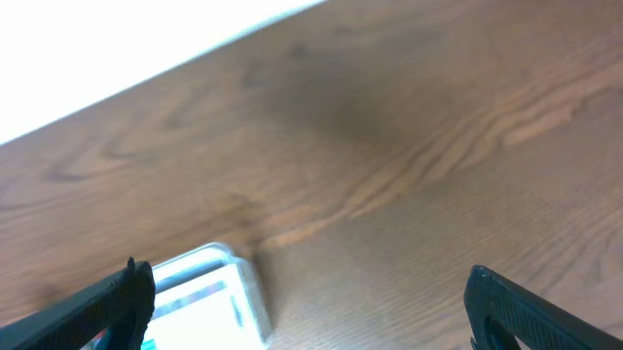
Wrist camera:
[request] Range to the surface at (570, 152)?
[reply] Looks like 15.7 inches.
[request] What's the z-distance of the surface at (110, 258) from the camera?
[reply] It's about 17.2 inches away.
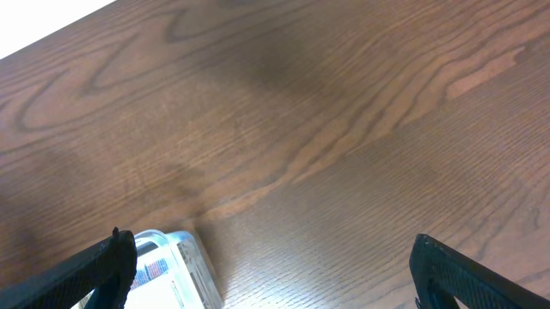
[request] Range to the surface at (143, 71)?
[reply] Looks like 14.8 inches.
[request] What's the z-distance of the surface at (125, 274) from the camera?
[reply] It's about 3.5 inches away.
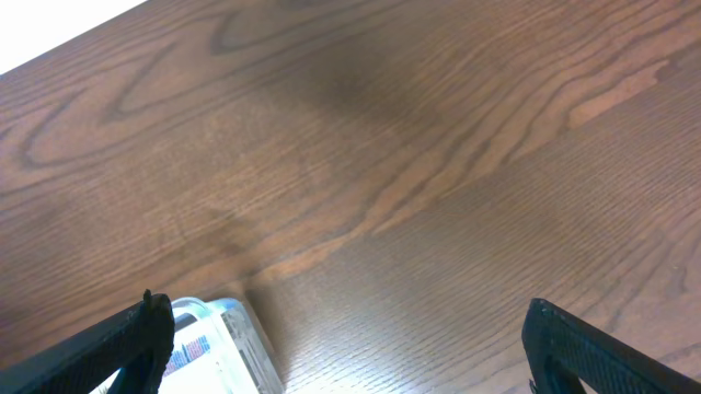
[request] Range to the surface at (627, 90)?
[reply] Looks like 13.9 inches.
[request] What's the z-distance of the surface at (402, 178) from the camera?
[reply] It's about 13.8 inches away.
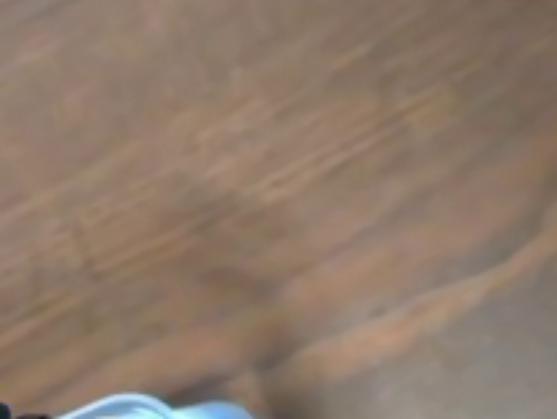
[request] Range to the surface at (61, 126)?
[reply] Looks like 15.6 inches.
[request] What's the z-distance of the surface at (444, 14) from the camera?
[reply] It's about 13.9 inches away.
